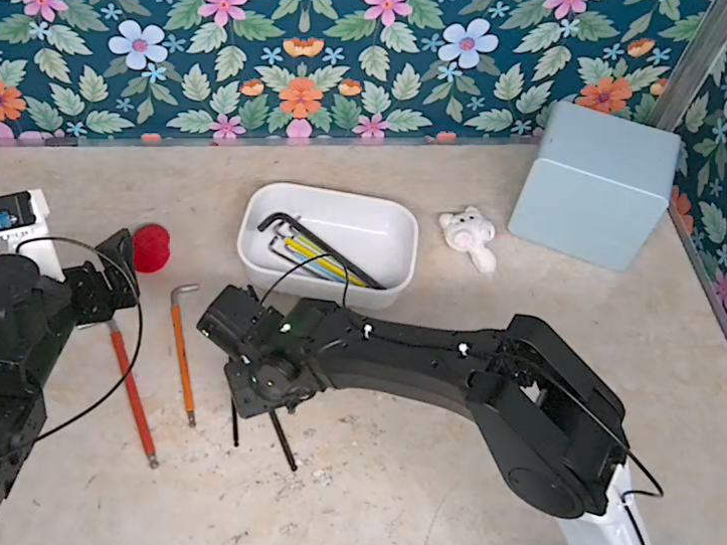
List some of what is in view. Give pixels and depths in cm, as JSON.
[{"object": "red handled hex key", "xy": [131, 380], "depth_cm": 95.4}, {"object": "white plush bunny toy", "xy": [468, 232], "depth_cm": 106.3}]
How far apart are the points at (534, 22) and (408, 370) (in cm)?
70.8
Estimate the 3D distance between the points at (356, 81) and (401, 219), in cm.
25.4
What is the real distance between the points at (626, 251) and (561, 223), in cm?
13.4
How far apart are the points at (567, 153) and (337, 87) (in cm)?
36.8
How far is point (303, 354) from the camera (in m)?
0.669
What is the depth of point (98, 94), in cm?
119.3
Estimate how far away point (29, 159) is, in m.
1.224
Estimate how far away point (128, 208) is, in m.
1.150
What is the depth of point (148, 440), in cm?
90.5
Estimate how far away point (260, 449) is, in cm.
90.2
